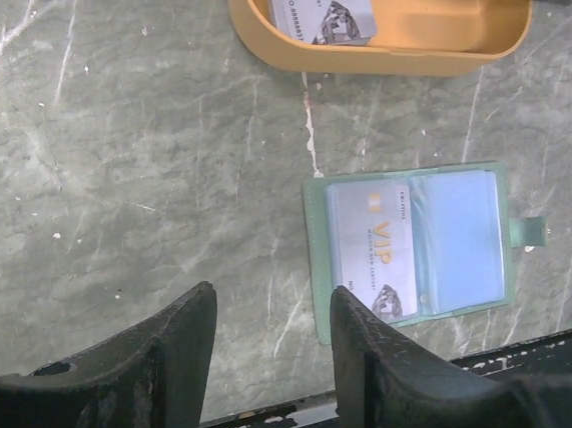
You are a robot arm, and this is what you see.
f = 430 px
Operator: Taking x to grow rightward, would the offset dx = x_centre - x_object for the card holder located at 423,219 be negative or positive?
Robot: negative
Operator: Is the pale grey VIP card located at 370,204 in the direction the gripper goes when it moves right in the camera image?
Robot: yes
